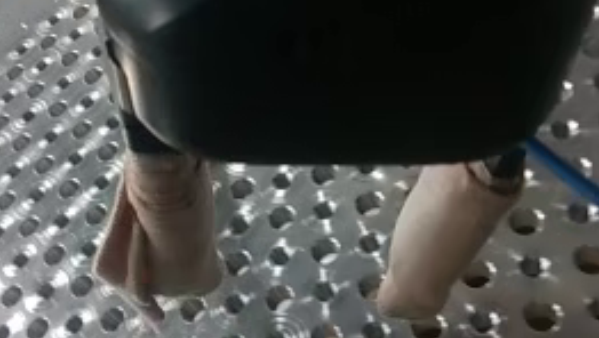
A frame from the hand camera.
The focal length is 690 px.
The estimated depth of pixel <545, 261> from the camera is 184 mm.
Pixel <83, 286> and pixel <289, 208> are 75 mm apart.
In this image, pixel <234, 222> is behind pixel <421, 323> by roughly 39 mm.
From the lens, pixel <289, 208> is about 220 mm away.
